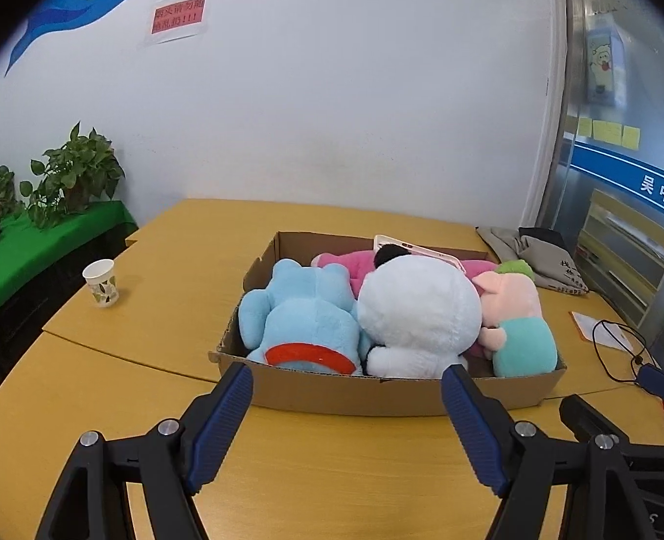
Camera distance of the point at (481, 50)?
713 millimetres
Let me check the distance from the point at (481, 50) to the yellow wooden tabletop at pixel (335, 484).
1173 millimetres
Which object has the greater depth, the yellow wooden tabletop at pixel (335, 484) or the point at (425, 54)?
The point at (425, 54)
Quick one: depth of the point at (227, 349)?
315 millimetres
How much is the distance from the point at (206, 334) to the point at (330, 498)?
296 millimetres
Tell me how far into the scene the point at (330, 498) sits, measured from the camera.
239 millimetres
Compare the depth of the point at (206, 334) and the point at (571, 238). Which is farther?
The point at (571, 238)
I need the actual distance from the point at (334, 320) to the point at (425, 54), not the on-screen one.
907 millimetres
